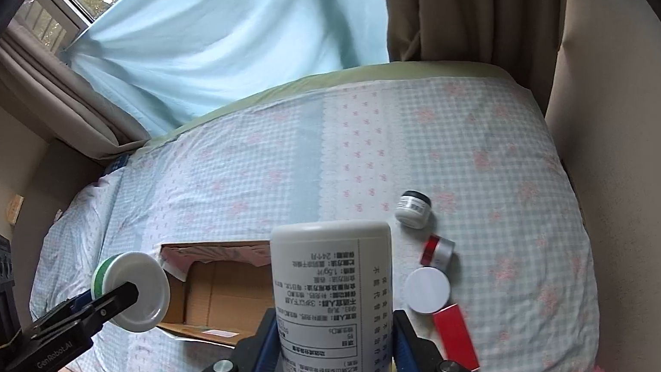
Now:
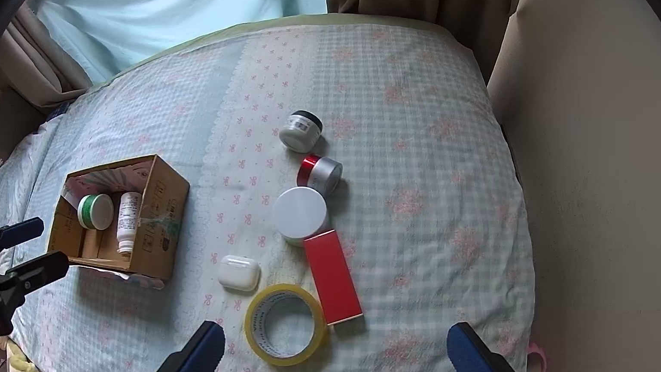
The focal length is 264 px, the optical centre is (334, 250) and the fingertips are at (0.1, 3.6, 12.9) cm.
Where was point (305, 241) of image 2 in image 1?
[433, 314]
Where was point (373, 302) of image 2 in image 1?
[484, 354]
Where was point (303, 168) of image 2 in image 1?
[426, 250]
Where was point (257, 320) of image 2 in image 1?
out of view
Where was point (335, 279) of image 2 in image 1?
[459, 343]
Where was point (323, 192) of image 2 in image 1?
[444, 270]
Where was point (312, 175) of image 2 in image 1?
[435, 257]
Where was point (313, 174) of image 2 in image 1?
[435, 255]
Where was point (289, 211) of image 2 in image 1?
[418, 289]
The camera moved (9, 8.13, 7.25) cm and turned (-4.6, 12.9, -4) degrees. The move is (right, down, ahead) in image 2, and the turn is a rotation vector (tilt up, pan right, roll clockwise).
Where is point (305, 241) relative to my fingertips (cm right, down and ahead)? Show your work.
In image 1: (433, 314)
Lens distortion: too large to triangulate
Estimated depth ≈ 31.2 cm
Right of the camera = (x - centre x) × depth / focal length = (305 - 334) × 31.2 / 264 = -3.4 cm
Down from the camera = (y - centre y) × depth / focal length = (241 - 250) × 31.2 / 264 = -1.1 cm
From the fingertips = (right, down, depth) - fingertips = (-3.4, -1.1, 31.2) - (0.1, 3.6, 12.9) = (-3.5, -4.7, 18.3) cm
Is that point where the fingertips would close? no
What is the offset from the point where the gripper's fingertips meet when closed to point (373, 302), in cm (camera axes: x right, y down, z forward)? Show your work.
In image 1: (484, 354)
Lens distortion: too large to triangulate
Estimated depth ≈ 31.9 cm
Right of the camera = (x - centre x) × depth / focal length = (373 - 334) × 31.9 / 264 = 4.7 cm
Down from the camera = (y - centre y) × depth / focal length = (302 - 250) × 31.9 / 264 = 6.3 cm
From the fingertips = (right, down, depth) - fingertips = (4.7, 6.3, 31.9) - (0.1, 3.6, 12.9) = (4.6, 2.7, 19.0) cm
Is that point where the fingertips would close? no
